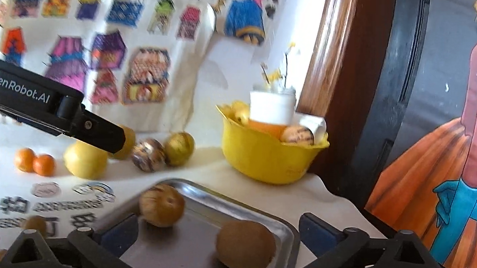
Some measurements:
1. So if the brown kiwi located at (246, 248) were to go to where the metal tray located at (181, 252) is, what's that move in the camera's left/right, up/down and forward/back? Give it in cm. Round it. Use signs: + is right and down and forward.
(-7, 1, 2)
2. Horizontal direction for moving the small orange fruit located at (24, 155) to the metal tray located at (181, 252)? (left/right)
right
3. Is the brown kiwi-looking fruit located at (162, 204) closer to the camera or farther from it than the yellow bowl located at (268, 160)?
closer
